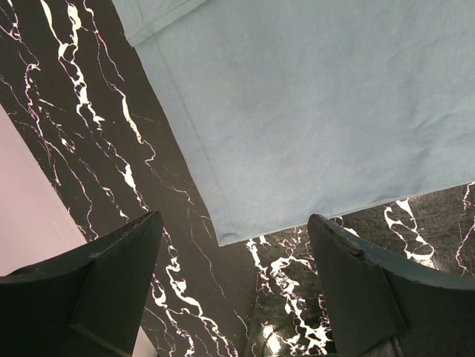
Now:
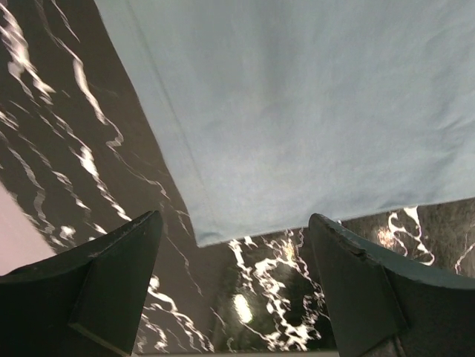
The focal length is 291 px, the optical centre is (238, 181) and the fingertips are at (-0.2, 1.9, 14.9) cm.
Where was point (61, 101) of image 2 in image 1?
[110, 128]
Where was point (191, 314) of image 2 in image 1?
[216, 318]
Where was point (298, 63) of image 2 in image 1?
[289, 84]
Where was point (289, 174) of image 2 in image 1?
[291, 176]
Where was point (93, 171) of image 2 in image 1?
[133, 184]
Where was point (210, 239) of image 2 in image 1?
[229, 239]
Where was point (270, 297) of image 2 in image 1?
[287, 297]
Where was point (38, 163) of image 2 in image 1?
[91, 181]
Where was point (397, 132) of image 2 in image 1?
[377, 134]
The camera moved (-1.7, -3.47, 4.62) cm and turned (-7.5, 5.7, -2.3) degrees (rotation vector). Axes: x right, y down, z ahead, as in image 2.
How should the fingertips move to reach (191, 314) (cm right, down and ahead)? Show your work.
Match in image 1: (216, 318)
Lens distortion: small
With the camera's turn undone = (216, 318) rotated by (7.5, -5.7, 2.3) degrees = (184, 274)
Parallax in y = 274 - 314 = -40 px
Pixels from centre = 274 - 181 = 93 px
Depth = (focal length × move down - pixels from centre × move ahead) / parallax = (291 × (-3.47) - 93 × 4.62) / (-40) = (-1009.77 - 429.66) / (-40) = -1439.43 / (-40) = 36.0 cm
Right of the camera ≈ -5.9 cm
Down from the camera ≈ 16.7 cm
Offset = (right, down, depth) - fingertips = (-5.9, 16.7, 36.0) - (-0.2, 1.9, 14.9) = (-5.7, 14.8, 21.1) cm
Between the fingers? no
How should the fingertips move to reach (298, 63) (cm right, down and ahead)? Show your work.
Match in image 1: (289, 84)
Lens distortion: small
With the camera's turn undone = (289, 84) rotated by (7.5, -5.7, 2.3) degrees = (266, 43)
Parallax in x = 266 - 298 = -32 px
Pixels from centre = 266 - 238 = 28 px
Depth = (focal length × move right - pixels from centre × move ahead) / parallax = (291 × (-1.7) - 28 × 4.62) / (-32) = (-494.7 - 129.36) / (-32) = -624.06 / (-32) = 19.5 cm
Right of the camera = (x - centre x) × depth / focal length = (298 - 238) × 19.5 / 291 = 4.0 cm
Down from the camera = (y - centre y) × depth / focal length = (63 - 181) × 19.5 / 291 = -7.9 cm
Offset = (right, down, depth) - fingertips = (4.0, -7.9, 19.5) - (-0.2, 1.9, 14.9) = (4.2, -9.8, 4.6) cm
Between the fingers? no
